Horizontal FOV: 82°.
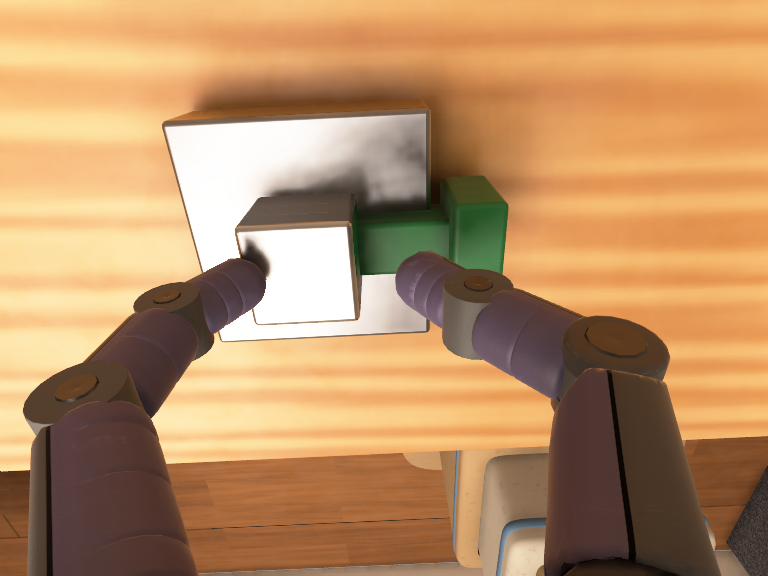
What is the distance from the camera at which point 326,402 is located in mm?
243

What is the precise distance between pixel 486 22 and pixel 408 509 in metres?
1.55

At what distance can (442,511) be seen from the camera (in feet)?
4.84

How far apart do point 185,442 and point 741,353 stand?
1.007 ft

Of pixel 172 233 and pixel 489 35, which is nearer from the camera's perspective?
pixel 489 35

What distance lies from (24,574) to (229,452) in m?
2.04

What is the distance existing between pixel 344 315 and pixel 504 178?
0.09m

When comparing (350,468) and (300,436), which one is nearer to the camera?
(300,436)

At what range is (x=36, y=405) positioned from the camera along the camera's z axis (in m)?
0.08

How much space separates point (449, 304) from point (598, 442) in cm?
4.9

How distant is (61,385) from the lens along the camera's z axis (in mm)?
85

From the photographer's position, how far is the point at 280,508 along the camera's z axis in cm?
145.3

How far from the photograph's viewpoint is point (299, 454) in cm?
26.2

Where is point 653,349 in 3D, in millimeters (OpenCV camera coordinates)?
(51, 12, 85)

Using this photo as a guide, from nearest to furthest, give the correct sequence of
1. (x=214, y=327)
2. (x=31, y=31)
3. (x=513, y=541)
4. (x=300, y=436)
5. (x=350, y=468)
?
(x=214, y=327)
(x=31, y=31)
(x=300, y=436)
(x=513, y=541)
(x=350, y=468)

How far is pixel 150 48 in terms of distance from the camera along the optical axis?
0.526 feet

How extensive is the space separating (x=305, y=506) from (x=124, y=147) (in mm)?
1497

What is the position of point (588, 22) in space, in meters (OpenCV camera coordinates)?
(0.073, -0.095, 0.159)

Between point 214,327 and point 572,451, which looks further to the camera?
point 214,327

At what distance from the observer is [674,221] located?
0.642ft

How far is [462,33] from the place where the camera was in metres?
0.16

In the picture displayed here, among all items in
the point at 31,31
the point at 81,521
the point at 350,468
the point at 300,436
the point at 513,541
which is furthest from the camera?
the point at 350,468

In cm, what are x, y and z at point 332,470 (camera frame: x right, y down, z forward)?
(-15.9, 56.3, 137.0)
